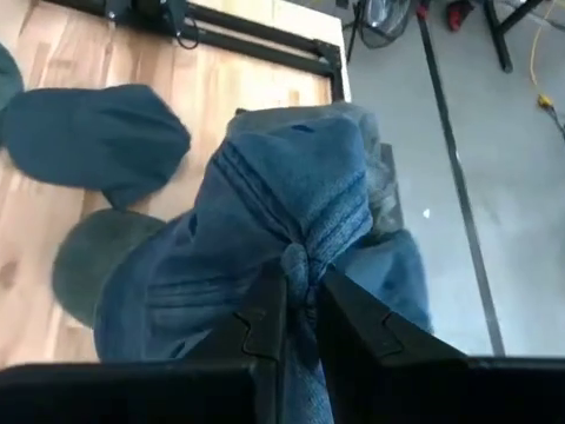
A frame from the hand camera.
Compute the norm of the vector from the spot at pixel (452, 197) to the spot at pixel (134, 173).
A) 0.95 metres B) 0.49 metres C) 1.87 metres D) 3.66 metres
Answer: C)
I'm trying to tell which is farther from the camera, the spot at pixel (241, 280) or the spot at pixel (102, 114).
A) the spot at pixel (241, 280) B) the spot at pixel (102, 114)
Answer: B)
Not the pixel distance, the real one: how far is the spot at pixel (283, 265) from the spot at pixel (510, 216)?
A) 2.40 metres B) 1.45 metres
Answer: A)
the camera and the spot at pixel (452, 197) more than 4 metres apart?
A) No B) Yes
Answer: A)
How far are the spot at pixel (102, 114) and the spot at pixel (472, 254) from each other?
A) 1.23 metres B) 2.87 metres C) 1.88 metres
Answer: C)
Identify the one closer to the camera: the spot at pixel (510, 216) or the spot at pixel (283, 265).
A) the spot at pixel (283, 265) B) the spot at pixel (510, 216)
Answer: A)
